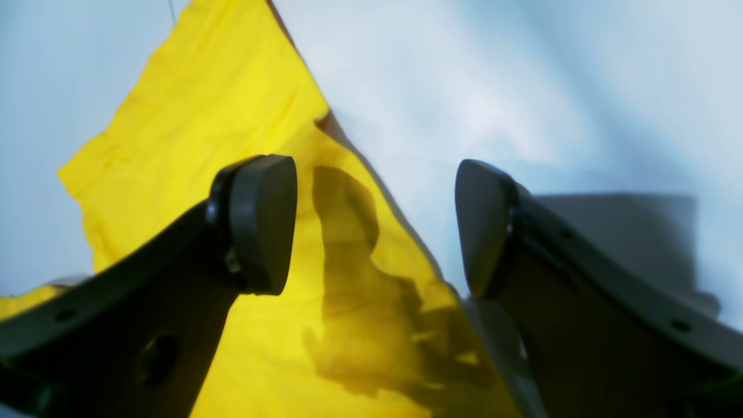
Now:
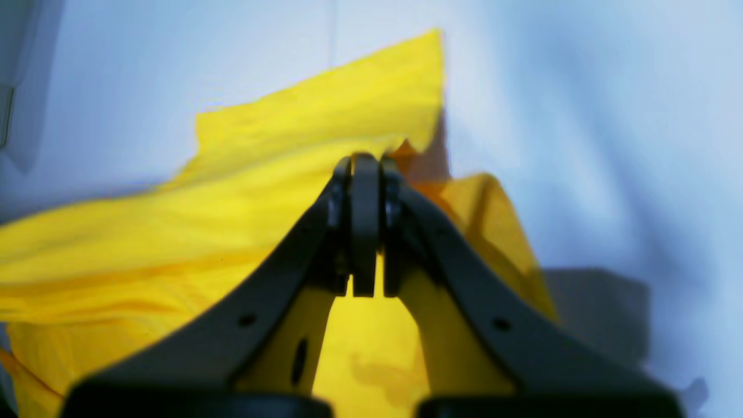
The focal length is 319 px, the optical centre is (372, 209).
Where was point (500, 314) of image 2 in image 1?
on the gripper
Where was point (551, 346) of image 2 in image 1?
on the gripper
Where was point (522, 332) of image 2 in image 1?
on the gripper
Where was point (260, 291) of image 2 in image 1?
on the gripper
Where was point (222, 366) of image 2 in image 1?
on the gripper
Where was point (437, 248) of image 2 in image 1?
on the gripper
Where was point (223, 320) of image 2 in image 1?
on the gripper
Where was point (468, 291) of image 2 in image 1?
on the gripper
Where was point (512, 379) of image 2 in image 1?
on the gripper
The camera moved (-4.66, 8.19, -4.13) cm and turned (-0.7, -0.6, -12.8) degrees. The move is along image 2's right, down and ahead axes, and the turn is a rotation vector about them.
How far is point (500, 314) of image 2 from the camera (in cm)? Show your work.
In image 1: it moves with the camera, so can't triangulate
Depth ≈ 5.9 cm
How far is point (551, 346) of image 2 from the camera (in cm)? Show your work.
In image 1: it moves with the camera, so can't triangulate
Depth ≈ 5.3 cm
